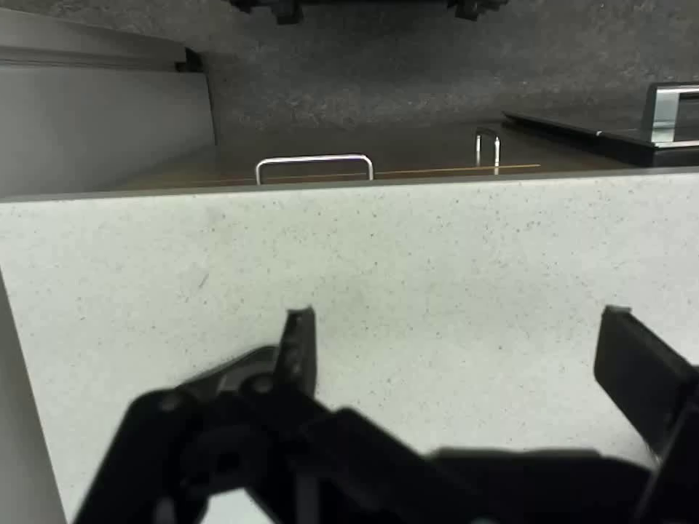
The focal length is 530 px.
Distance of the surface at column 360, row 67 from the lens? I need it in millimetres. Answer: The surface at column 360, row 67 sits about 1161 millimetres away.
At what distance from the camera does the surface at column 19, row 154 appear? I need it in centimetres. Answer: That's 47.3 centimetres.
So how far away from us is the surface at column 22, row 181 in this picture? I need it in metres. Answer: 0.474 metres from the camera.
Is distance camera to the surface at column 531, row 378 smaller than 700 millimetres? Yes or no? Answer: yes
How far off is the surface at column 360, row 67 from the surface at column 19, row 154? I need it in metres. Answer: Approximately 0.826 metres.
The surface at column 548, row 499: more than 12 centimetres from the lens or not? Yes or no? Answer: no
